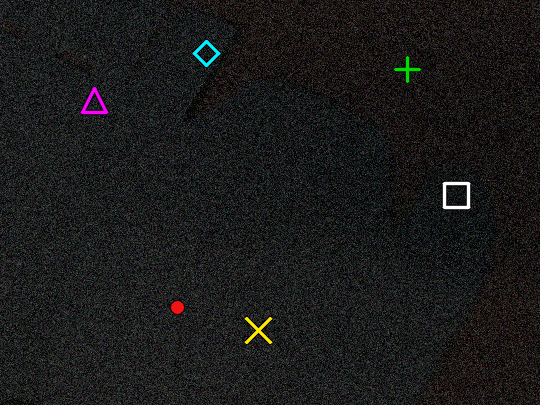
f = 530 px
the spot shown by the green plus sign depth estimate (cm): 23
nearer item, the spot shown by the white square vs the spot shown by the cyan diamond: spot shown by the white square
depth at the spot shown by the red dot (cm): 23
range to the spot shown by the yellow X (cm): 22
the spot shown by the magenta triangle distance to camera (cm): 25
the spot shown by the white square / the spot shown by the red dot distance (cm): 13
